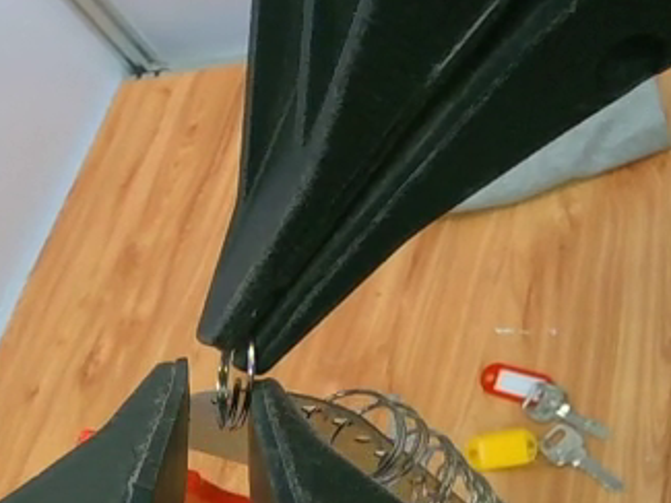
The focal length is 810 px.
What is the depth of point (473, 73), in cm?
10.9
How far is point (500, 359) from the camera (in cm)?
53.8
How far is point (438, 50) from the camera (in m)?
0.106
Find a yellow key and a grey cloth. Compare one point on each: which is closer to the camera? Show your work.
Yellow key: at (504, 448), depth ≈ 49.6 cm
Grey cloth: at (628, 132), depth ≈ 54.8 cm
Compare the depths: 49.6 < 54.8
Answer: yellow key
